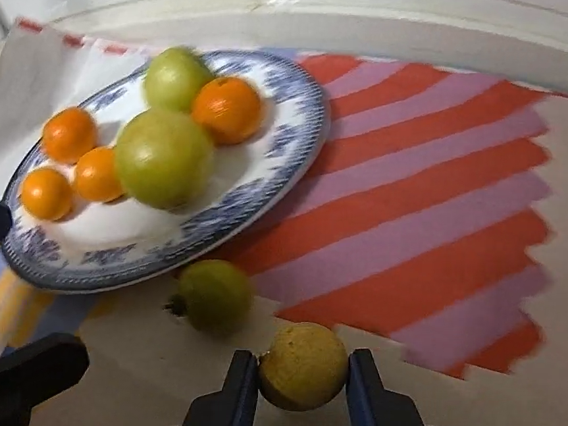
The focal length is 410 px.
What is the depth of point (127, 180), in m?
0.17
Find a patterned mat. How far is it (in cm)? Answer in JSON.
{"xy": [428, 195], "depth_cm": 18.3}
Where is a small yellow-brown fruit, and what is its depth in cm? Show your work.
Pixel: (304, 366)
Edge pixels: (259, 367), (348, 367)
Span in the image = 348 - 259 = 89 px
Actual span: about 2.5 cm
Depth = focal length * actual span / span in the image = 410 * 2.5 / 89 = 11.5 cm
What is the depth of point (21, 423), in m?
0.08
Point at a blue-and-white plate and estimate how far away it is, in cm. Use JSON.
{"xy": [289, 109], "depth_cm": 22.4}
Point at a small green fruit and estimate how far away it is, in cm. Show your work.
Pixel: (215, 295)
Edge pixels: (177, 281), (249, 312)
Span in the image = sqrt((249 - 177)^2 + (312 - 281)^2) = 78 px
Actual span: about 2.9 cm
Depth = focal length * actual span / span in the image = 410 * 2.9 / 78 = 15.2 cm
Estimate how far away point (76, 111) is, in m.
0.23
